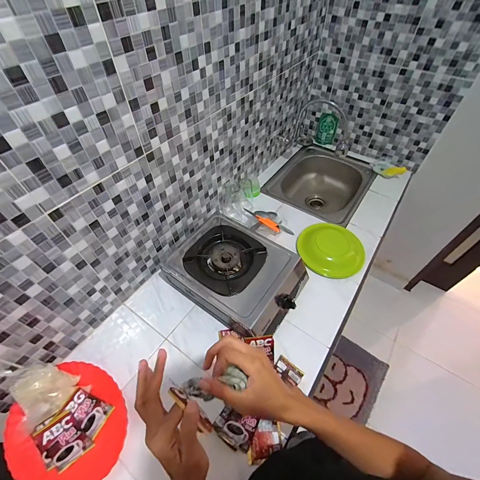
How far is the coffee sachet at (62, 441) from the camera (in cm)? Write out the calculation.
Edge pixels: (44, 464), (85, 432)
Physical size ~ 11.4 cm
Size in pixels = sqrt((85 - 44)**2 + (464 - 432)**2) = 52 px
Focal length ~ 250 px
Depth = focal length * physical size / size in pixels = 250 * 11.4 / 52 = 54.8 cm
